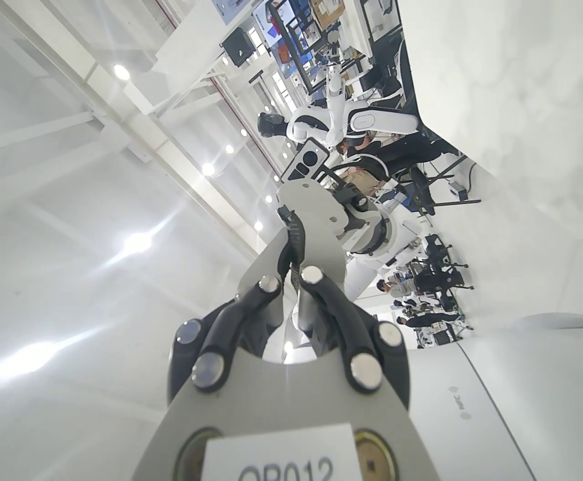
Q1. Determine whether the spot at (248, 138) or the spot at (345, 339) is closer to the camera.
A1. I'd say the spot at (345, 339).

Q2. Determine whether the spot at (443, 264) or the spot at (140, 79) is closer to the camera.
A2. I'd say the spot at (443, 264).

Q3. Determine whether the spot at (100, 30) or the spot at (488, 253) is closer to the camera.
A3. I'd say the spot at (488, 253).

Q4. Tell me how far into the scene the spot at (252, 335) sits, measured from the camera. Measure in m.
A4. Its depth is about 0.08 m.

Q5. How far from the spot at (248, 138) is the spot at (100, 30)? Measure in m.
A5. Looks like 3.50 m.

